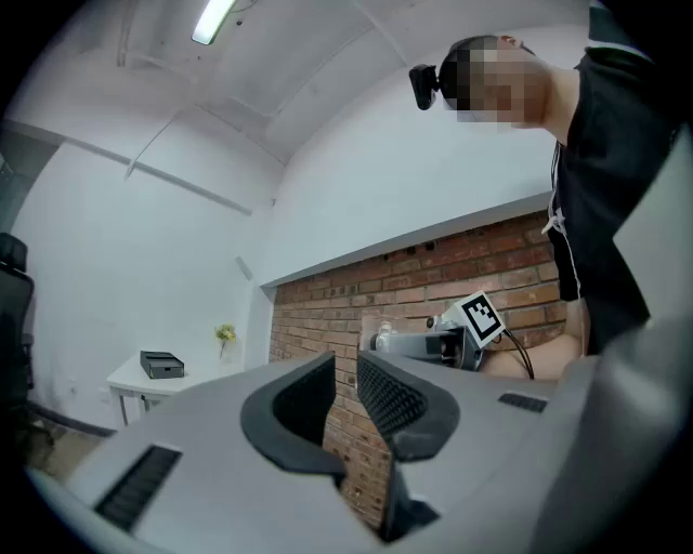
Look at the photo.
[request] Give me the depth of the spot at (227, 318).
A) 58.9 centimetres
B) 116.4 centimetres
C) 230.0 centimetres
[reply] B
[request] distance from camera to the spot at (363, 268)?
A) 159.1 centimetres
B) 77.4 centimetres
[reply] B
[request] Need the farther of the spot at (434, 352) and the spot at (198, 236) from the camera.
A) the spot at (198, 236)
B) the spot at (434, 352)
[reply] A
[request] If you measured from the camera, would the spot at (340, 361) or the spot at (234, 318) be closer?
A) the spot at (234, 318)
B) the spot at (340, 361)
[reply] B
